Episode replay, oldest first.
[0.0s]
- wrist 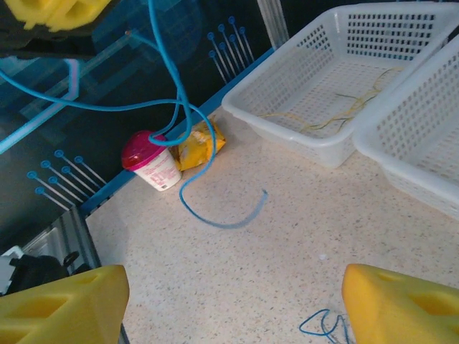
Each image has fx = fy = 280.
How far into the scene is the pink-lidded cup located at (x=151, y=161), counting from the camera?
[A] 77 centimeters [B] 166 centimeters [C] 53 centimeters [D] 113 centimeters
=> C
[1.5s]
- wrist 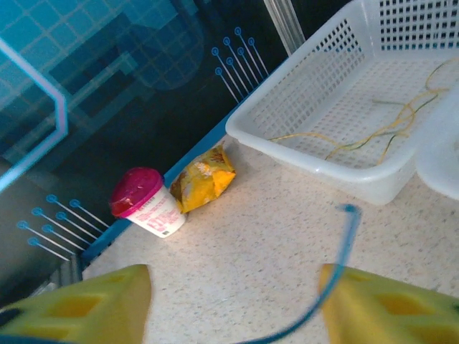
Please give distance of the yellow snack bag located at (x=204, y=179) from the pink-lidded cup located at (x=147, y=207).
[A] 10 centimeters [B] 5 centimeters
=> A
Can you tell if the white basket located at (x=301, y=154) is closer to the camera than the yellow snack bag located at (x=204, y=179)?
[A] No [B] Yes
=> B
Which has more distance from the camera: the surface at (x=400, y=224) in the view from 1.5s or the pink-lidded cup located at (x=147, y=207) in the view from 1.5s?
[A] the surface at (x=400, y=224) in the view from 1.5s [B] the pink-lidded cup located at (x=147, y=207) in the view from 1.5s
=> B
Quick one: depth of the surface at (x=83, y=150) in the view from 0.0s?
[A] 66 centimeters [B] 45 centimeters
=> A
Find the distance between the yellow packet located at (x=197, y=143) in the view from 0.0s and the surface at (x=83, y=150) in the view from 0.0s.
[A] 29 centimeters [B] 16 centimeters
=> A
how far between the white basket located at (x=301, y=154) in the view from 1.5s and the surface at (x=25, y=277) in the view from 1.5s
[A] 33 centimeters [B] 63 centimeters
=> B
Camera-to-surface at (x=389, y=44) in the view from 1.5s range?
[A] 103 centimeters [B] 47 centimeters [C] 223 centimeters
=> B
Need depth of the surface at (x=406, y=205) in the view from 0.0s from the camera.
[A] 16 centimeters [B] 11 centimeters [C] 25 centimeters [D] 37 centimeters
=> D
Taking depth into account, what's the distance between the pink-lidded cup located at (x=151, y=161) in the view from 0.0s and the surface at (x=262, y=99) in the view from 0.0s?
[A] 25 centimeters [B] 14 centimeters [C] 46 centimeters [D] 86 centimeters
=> A
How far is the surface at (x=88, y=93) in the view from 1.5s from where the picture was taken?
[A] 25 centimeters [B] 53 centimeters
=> B
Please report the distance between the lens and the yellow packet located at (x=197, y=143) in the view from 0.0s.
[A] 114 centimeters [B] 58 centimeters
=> B
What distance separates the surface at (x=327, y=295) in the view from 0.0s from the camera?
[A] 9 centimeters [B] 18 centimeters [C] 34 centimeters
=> C
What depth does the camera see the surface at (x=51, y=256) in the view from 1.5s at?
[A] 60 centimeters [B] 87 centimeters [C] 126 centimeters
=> A
